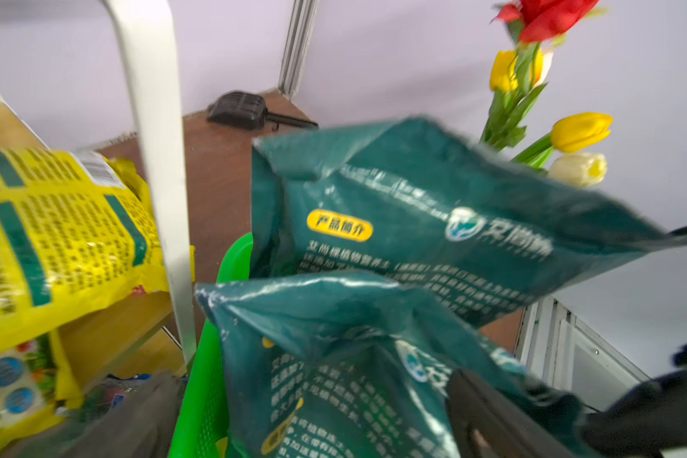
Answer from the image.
Which direction, right or left, would a camera pan that heads toward the bag at (31, 240)?
left
Is it false that the bag at (31, 240) sits left of the photo's centre?
no
